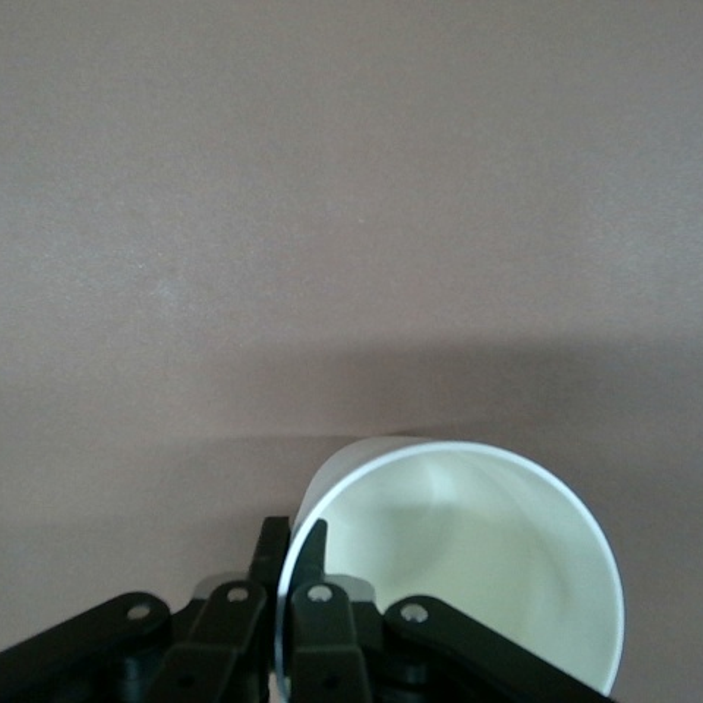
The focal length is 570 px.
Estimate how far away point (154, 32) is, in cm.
20.2
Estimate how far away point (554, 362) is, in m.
0.21
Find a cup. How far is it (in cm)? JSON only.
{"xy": [465, 523], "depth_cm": 19.9}
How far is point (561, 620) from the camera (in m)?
0.15
